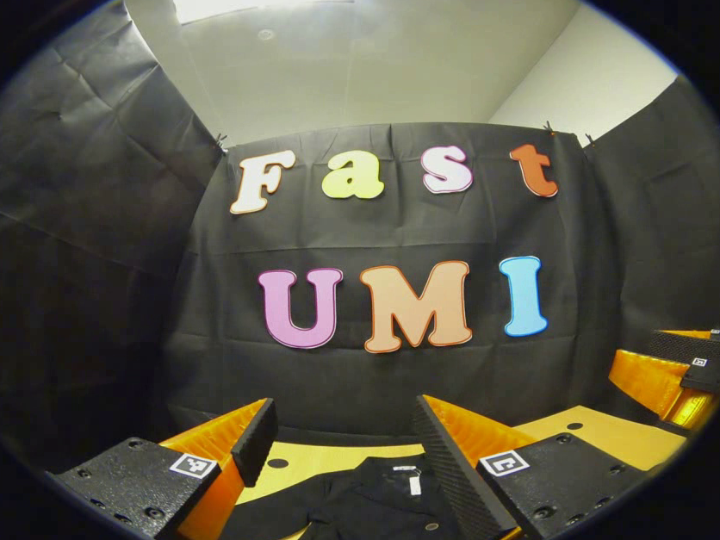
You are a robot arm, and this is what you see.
Does the spot at (298, 183) lie beyond 2000 mm of the camera?
(1) Yes
(2) No
Answer: (2)
Does the spot at (293, 164) lie beyond 2200 mm of the camera?
(1) Yes
(2) No
Answer: (2)
Does the spot at (502, 398) lie beyond 1300 mm of the camera?
(1) Yes
(2) No
Answer: (2)
